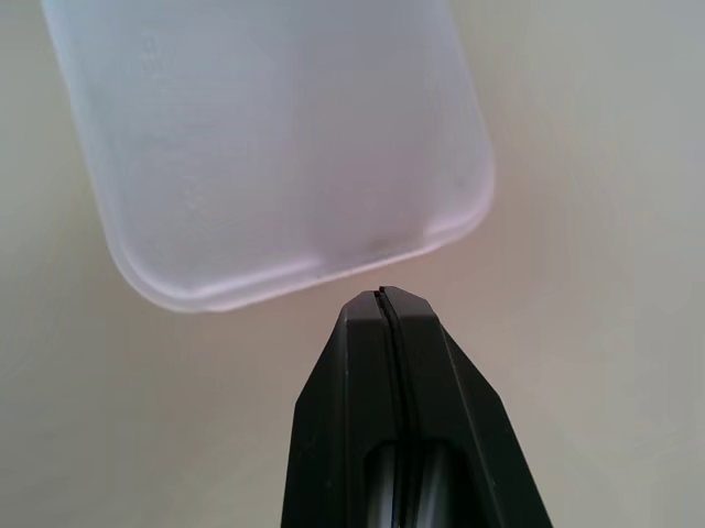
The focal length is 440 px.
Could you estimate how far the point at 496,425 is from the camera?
0.060 m

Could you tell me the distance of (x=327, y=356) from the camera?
0.074 meters

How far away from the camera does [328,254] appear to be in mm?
107

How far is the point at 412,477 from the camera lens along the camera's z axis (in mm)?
59

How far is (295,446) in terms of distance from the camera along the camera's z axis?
6.0 centimetres

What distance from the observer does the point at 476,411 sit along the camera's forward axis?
6.1cm

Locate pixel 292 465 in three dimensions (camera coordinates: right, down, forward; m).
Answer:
(-0.007, 0.027, 0.057)

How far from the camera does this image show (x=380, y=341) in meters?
0.070

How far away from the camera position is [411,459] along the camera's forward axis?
5.8 centimetres

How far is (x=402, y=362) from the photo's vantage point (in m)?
0.066
